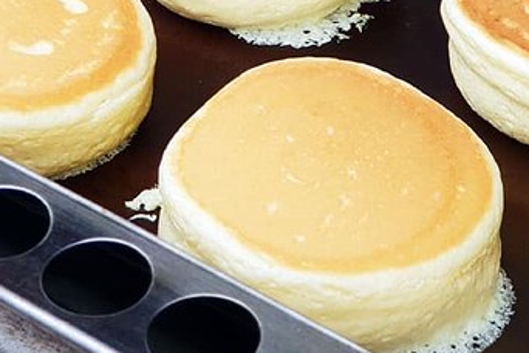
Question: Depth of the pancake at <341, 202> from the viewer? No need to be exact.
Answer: 0.76 meters

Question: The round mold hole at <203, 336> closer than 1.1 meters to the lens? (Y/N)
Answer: Y

